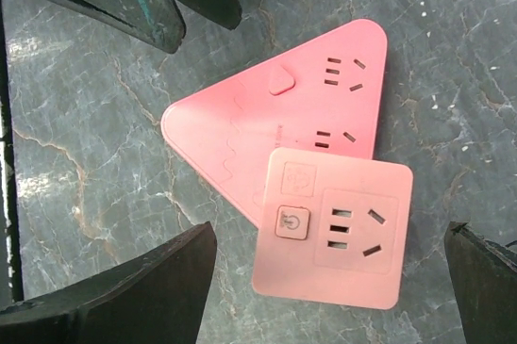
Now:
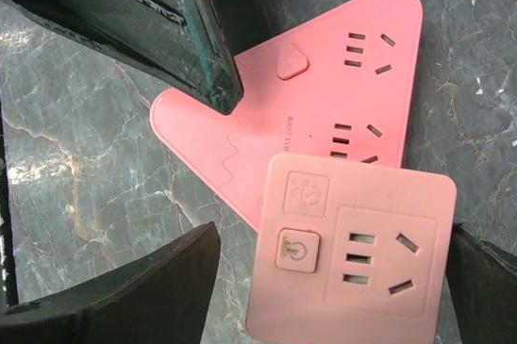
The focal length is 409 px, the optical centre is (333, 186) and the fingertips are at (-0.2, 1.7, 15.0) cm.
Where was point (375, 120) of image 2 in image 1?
[350, 128]
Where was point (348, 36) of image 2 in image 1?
[327, 60]
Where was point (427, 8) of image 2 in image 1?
[391, 38]
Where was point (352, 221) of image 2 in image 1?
[334, 200]
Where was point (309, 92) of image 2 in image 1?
[296, 105]
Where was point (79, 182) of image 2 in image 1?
[85, 186]
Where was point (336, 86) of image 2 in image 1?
[318, 100]
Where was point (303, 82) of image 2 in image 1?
[290, 97]
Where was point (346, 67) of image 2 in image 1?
[326, 85]
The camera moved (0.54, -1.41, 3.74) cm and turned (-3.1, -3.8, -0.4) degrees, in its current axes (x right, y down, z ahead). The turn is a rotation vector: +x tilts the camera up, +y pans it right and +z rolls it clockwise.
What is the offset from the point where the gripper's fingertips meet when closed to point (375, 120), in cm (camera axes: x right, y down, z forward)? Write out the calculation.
Same point in image 1: (350, 128)
Lens distortion: small
With the camera's turn undone = (350, 128) rotated by (3.1, 3.8, 0.4) degrees = (378, 105)
Parallax in y = 105 - 120 = -15 px
Pixels from centre = 105 - 186 = -81 px
Depth = (focal length × move down - pixels from centre × move ahead) / parallax = (409 × (-1.41) - (-81) × 3.74) / (-15) = (-576.69 - (-302.94)) / (-15) = -273.75 / (-15) = 18.2 cm
Right of the camera = (x - centre x) × depth / focal length = (375 - 333) × 18.2 / 409 = 1.9 cm
Down from the camera = (y - centre y) × depth / focal length = (120 - 186) × 18.2 / 409 = -2.9 cm
From the fingertips = (right, down, depth) - fingertips = (1.9, -2.9, 18.2) - (-0.2, 1.7, 15.0) = (2.1, -4.6, 3.2) cm
Between the fingers? no
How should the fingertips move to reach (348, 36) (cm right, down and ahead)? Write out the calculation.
Same point in image 1: (327, 60)
Lens distortion: small
With the camera's turn undone = (327, 60) rotated by (3.1, 3.8, 0.4) degrees = (355, 35)
Parallax in x = 355 - 348 = 7 px, too small to triangulate
Estimated depth ≈ 18.4 cm
Right of the camera = (x - centre x) × depth / focal length = (348 - 333) × 18.4 / 409 = 0.7 cm
Down from the camera = (y - centre y) × depth / focal length = (36 - 186) × 18.4 / 409 = -6.7 cm
From the fingertips = (right, down, depth) - fingertips = (0.7, -6.7, 18.4) - (-0.2, 1.7, 15.0) = (0.9, -8.4, 3.4) cm
Between the fingers? no
